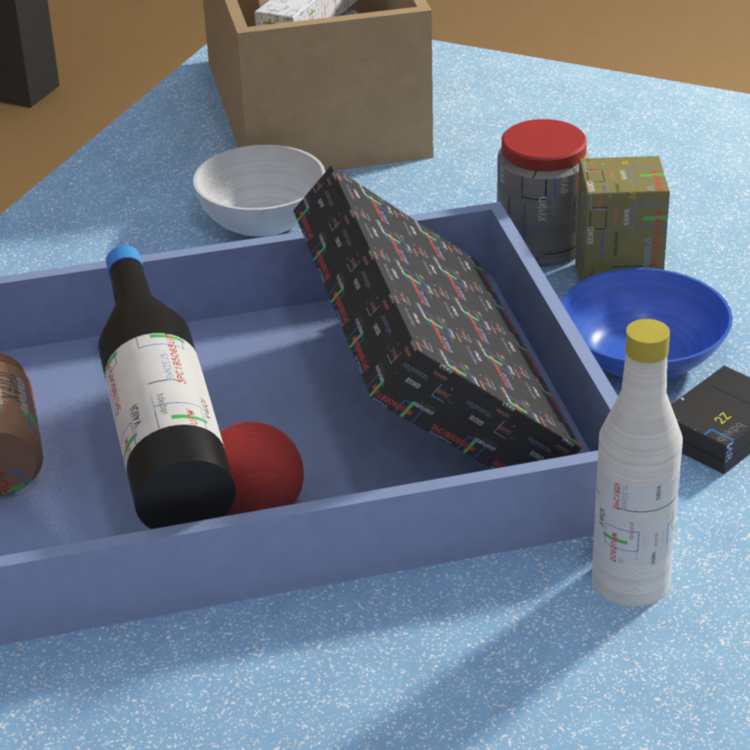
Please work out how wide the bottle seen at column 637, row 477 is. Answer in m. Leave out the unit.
0.06

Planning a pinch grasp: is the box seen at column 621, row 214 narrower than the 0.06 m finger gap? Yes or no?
no

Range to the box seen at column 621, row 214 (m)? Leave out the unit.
1.67

